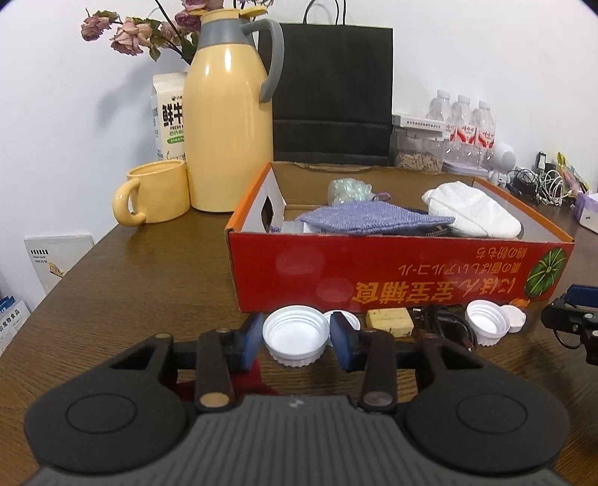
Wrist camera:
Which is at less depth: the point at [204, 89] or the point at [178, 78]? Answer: the point at [204, 89]
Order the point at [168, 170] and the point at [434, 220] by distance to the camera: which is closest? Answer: the point at [434, 220]
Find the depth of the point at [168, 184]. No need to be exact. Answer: approx. 360 millimetres
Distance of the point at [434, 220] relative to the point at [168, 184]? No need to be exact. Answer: approx. 338 millimetres
